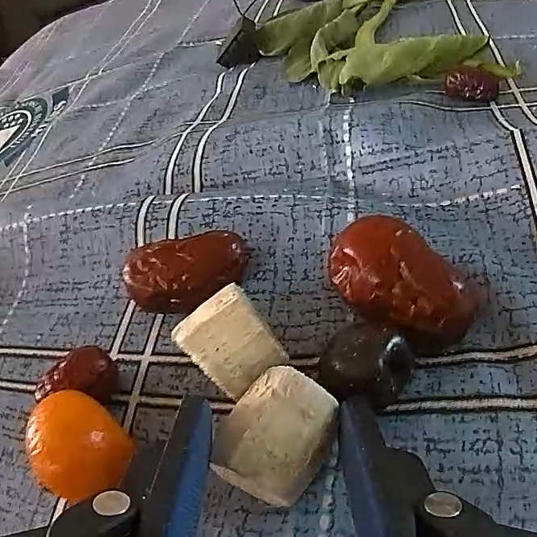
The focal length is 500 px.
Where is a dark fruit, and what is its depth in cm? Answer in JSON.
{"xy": [364, 359], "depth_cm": 12.7}
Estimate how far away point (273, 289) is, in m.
0.173
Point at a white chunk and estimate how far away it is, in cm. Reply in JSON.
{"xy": [230, 342], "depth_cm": 13.2}
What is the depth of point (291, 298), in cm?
16.8
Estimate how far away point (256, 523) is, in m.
0.122
